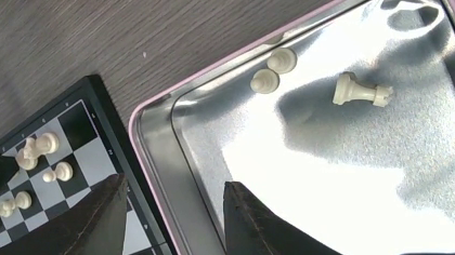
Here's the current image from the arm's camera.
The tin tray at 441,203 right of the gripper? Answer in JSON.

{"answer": true}

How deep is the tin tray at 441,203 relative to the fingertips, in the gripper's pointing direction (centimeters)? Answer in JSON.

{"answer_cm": 4.0}

